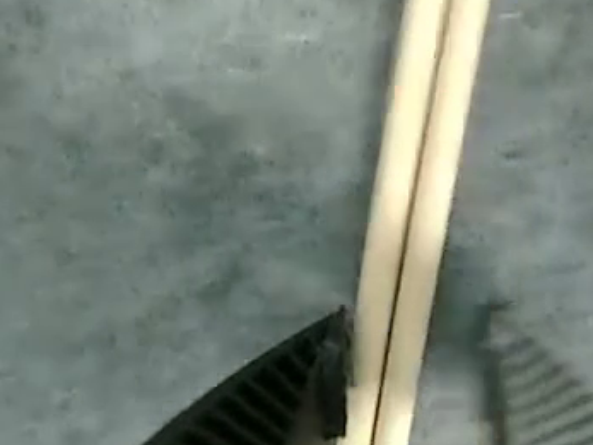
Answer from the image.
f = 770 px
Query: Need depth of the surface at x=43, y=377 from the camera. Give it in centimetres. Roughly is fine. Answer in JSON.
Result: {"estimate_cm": 15}
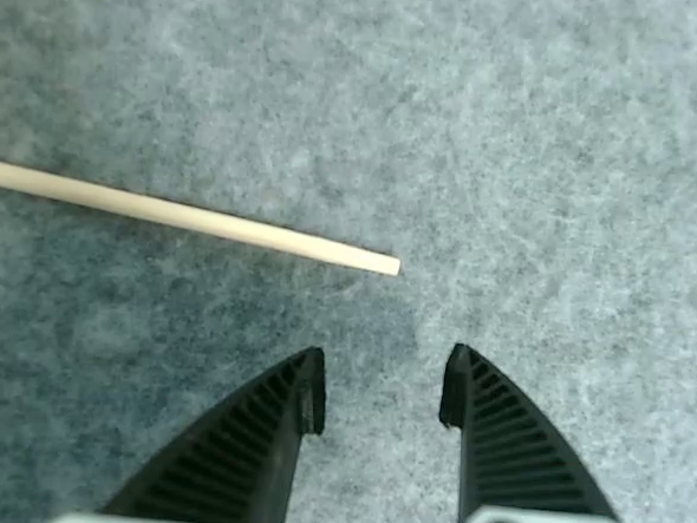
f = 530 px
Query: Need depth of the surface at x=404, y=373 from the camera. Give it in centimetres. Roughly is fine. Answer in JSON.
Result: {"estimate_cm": 14}
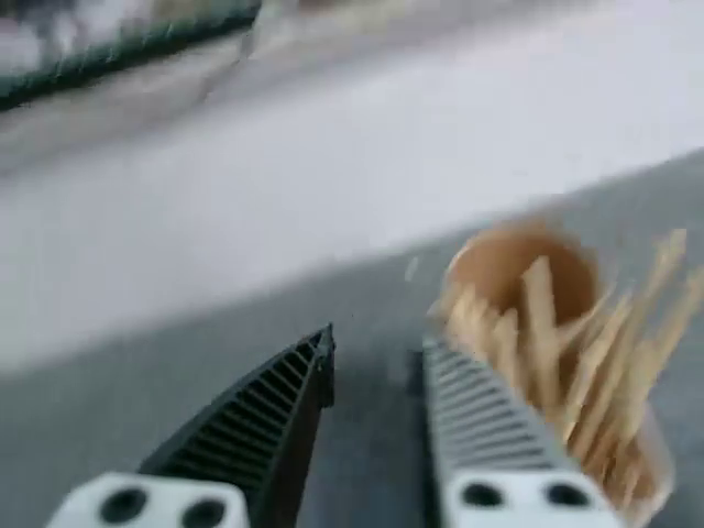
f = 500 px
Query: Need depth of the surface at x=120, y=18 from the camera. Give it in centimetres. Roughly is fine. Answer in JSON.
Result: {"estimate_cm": 40}
